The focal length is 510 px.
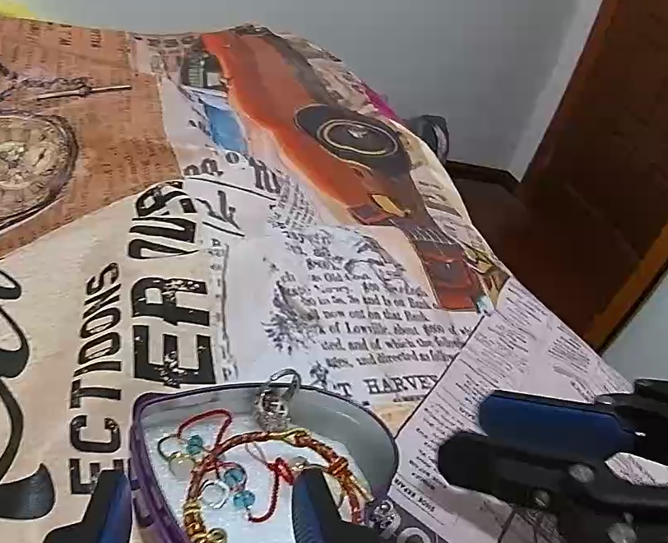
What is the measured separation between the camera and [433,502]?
211 millimetres

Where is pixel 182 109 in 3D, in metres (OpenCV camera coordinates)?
(-0.153, -0.178, 0.507)

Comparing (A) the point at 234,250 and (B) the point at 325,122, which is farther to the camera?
(B) the point at 325,122

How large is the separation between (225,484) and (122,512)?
0.074 m

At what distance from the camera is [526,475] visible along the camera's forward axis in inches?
5.13

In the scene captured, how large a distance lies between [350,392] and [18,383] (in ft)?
0.544

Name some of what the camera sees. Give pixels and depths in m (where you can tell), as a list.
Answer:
- silver ring (276, 404)
- bed (378, 272): 0.333 m
- heart-shaped tin (155, 527): 0.140 m

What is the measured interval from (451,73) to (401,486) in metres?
1.840

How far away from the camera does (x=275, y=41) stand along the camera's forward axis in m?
0.733

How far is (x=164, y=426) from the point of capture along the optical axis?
0.557ft

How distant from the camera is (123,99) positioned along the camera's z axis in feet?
1.593

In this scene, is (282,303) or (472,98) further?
(472,98)

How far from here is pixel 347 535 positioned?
0.292 ft

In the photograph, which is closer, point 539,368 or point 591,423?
point 591,423

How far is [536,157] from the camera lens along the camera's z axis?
7.008 ft

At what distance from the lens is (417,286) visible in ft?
1.115

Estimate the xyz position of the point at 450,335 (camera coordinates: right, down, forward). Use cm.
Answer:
(7.5, 3.8, 31.7)

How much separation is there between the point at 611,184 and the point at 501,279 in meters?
1.775
